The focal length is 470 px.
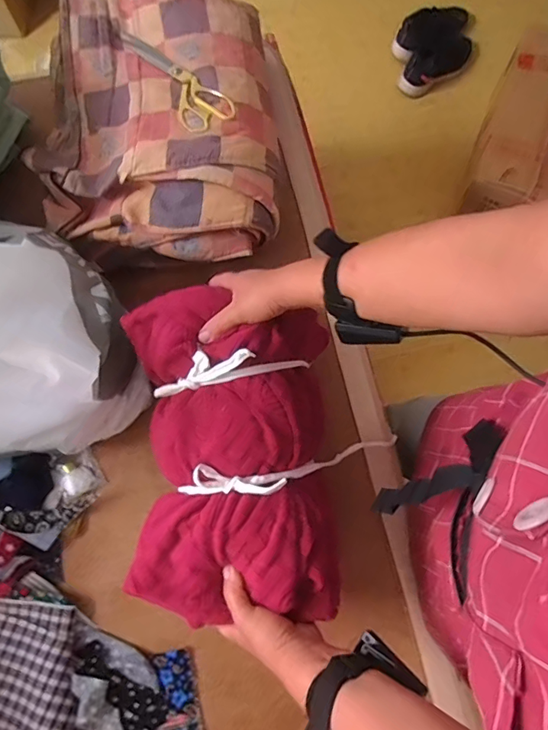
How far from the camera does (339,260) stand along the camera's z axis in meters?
0.420

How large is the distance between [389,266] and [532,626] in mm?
269

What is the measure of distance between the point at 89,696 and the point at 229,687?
17.5 cm

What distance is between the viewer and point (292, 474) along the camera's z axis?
52.4 centimetres

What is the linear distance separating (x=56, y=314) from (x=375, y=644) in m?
0.489

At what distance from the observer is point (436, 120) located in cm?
144.1

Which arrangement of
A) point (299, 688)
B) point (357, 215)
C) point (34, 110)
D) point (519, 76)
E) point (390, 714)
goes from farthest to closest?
point (357, 215)
point (519, 76)
point (34, 110)
point (299, 688)
point (390, 714)

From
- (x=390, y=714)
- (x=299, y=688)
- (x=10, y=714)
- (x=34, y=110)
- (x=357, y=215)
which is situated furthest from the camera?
(x=357, y=215)

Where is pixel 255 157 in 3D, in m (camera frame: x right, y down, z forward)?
(-0.026, -0.289, 0.652)

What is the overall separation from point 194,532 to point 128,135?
525mm

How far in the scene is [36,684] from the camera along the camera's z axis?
587 millimetres

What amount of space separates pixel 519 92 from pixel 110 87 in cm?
95.7

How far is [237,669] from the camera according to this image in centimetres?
63.2

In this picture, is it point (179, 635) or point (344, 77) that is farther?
point (344, 77)

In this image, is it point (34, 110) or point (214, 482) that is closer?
point (214, 482)

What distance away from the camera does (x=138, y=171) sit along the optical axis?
60.6 cm

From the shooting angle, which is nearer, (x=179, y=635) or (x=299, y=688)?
(x=299, y=688)

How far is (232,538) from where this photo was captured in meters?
0.481

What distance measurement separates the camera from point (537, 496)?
0.222m

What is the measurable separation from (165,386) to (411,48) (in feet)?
4.645

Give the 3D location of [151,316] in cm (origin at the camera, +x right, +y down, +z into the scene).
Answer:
(-13.8, -5.4, 52.9)

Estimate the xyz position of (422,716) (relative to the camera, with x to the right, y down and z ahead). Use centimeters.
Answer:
(10.8, 25.5, 34.1)

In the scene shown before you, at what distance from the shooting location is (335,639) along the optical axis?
63.5cm
